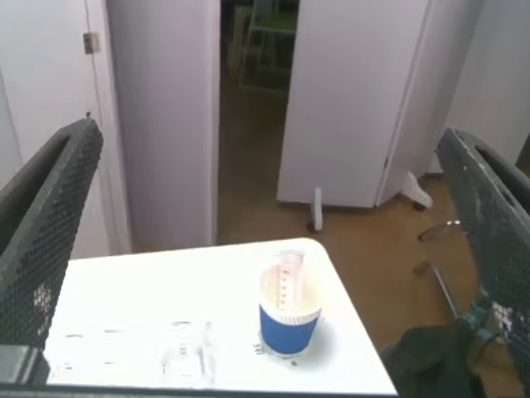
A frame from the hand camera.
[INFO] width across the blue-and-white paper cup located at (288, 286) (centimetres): 6.2
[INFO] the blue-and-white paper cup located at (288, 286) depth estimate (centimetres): 48.5
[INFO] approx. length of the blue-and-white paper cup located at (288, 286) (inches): 4.6
